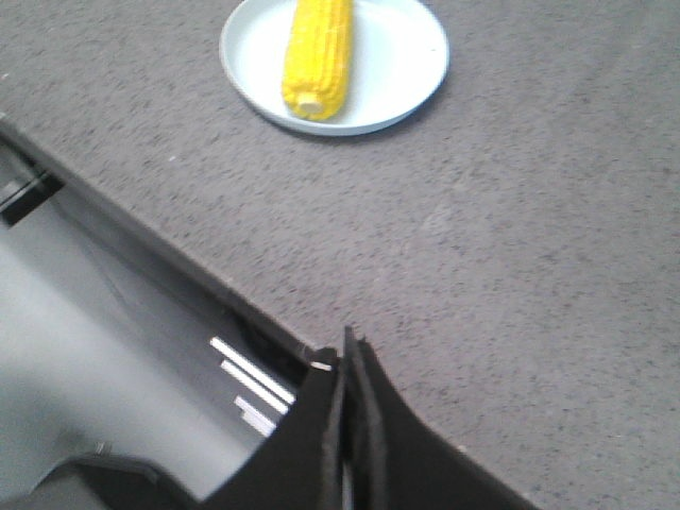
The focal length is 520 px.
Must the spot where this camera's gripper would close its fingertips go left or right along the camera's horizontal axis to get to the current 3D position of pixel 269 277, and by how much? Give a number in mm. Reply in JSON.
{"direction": "left", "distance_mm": 46}

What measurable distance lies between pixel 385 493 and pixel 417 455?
0.41 inches

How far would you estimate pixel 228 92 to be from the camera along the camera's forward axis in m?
0.42

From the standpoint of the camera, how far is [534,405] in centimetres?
30.4

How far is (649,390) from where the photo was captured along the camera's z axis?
1.024 feet

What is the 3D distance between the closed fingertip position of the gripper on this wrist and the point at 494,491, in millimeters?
55

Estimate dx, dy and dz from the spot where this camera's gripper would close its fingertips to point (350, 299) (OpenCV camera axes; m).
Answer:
(0.006, 0.004, 0.215)

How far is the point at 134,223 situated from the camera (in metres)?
0.36

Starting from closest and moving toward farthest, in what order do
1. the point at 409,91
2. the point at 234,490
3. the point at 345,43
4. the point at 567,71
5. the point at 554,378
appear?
the point at 234,490 < the point at 554,378 < the point at 345,43 < the point at 409,91 < the point at 567,71

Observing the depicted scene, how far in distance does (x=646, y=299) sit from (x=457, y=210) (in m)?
0.13

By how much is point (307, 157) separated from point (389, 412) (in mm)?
319

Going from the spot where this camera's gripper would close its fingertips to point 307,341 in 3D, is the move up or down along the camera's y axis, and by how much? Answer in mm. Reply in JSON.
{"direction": "down", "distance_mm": 28}

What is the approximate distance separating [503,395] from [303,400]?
247mm

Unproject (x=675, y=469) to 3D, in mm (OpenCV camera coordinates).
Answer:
(186, 125, 289)

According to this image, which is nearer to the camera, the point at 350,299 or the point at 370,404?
the point at 370,404

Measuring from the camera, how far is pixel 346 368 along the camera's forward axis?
0.10 meters

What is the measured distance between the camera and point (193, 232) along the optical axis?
349 millimetres

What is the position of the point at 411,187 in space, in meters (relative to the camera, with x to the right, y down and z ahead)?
(0.055, -0.040, 0.380)

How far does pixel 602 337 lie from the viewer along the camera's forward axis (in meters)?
0.33

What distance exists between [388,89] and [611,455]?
297mm

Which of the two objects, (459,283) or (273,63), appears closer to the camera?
(459,283)

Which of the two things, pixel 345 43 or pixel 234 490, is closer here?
pixel 234 490

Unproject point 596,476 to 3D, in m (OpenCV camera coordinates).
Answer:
(0.141, 0.127, 0.286)

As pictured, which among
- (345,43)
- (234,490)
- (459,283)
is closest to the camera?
(234,490)

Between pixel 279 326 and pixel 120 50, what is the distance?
0.913 ft

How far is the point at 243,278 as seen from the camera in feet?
1.10

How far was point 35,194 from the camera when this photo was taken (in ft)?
1.49
